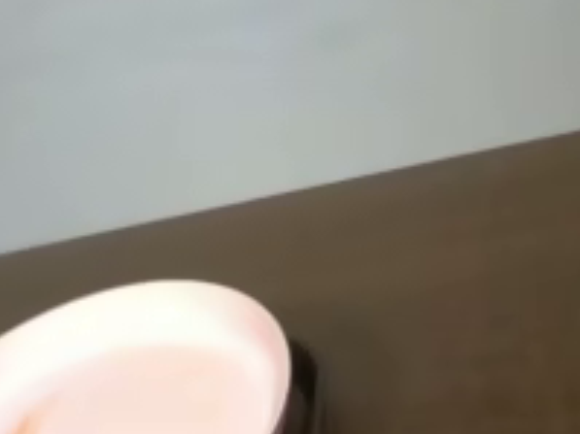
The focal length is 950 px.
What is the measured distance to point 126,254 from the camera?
0.63 metres

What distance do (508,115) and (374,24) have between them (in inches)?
4.01

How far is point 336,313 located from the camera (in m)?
0.49

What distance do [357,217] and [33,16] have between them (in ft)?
0.78

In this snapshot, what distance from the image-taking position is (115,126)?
647 millimetres

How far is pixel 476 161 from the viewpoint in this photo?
604 millimetres

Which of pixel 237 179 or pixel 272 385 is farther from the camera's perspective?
pixel 237 179

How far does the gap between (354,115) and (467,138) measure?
0.07 metres

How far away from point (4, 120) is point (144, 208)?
106mm

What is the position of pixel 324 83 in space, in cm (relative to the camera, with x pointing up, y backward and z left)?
(8.4, -60.6, -2.4)

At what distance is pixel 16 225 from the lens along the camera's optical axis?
0.70 meters

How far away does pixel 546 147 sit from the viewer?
590 millimetres

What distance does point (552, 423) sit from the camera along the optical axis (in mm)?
361

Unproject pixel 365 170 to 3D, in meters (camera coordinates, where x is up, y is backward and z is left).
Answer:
(0.031, -0.630, -0.052)

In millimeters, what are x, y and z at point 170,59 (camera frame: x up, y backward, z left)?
(99, -618, 73)

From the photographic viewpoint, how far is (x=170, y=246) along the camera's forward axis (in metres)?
0.63

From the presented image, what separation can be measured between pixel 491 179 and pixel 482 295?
13.6 centimetres

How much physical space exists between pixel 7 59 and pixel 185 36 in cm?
11.9

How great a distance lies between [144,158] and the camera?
0.65m

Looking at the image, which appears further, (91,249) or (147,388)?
(91,249)
